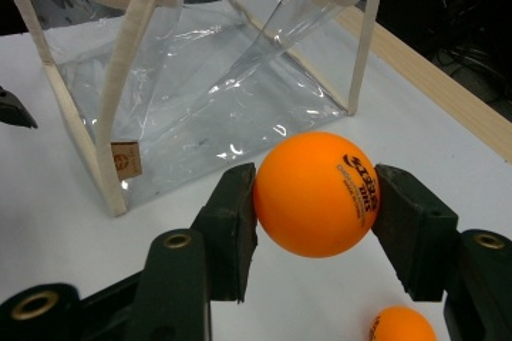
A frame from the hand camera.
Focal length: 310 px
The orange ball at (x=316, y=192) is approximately 3.2cm in width.
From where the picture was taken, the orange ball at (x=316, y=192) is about 6.9cm away.
